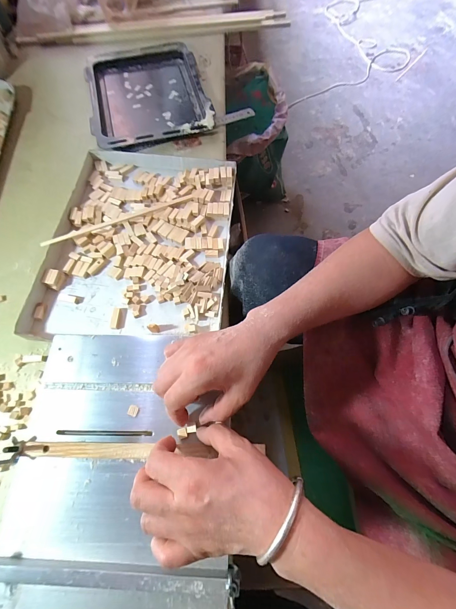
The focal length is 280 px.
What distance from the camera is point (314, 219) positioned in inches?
59.02

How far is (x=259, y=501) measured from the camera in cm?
22.0

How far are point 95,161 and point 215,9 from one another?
702mm

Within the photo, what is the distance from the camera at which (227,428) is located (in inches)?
11.14

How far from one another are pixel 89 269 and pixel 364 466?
0.515 metres

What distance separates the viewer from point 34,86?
0.693 metres

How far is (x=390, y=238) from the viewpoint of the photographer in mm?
315

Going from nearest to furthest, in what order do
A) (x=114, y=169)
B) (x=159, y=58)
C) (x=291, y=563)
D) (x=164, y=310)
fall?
(x=291, y=563) → (x=164, y=310) → (x=114, y=169) → (x=159, y=58)

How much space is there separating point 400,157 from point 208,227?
5.714 feet

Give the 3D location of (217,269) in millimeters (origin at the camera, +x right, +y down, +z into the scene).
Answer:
(-18, -63, 499)

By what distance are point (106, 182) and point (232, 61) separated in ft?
4.686

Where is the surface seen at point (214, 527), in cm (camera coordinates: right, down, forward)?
(-1.1, 17.9, 22.5)

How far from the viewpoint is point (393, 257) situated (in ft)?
1.032

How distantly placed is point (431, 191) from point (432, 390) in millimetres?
218

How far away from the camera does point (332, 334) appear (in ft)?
1.262

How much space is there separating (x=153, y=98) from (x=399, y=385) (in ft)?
2.642

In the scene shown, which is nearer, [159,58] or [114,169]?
[114,169]

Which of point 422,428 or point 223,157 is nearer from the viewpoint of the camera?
point 422,428

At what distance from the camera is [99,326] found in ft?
1.517

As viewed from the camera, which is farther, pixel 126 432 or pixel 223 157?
pixel 223 157

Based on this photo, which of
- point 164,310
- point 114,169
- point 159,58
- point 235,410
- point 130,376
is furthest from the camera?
point 159,58

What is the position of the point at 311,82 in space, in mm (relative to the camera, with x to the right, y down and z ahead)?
(598, -1594, 2005)

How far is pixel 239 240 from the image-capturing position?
3.478 feet
